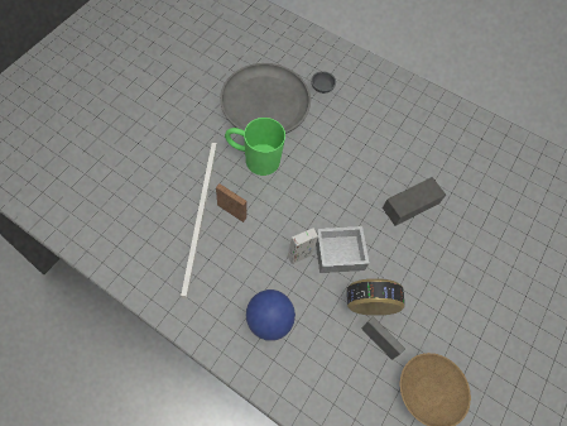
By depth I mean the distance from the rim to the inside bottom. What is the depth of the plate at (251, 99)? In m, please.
0.018
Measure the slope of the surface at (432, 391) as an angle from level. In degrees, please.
0
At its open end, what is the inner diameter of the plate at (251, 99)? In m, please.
0.168
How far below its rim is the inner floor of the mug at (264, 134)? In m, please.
0.081
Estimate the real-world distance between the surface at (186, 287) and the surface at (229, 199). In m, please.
0.156
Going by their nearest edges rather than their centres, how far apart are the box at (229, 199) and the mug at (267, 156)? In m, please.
0.078
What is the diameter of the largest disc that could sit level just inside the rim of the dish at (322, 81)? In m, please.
0.044
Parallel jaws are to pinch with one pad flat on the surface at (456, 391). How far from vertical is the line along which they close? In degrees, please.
40
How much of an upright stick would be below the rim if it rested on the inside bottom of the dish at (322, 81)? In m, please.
0.013
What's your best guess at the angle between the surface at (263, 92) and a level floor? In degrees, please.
0
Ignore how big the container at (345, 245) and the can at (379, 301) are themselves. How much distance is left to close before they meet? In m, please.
0.035
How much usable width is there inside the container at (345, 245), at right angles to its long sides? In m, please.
0.054
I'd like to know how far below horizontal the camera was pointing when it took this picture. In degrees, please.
65
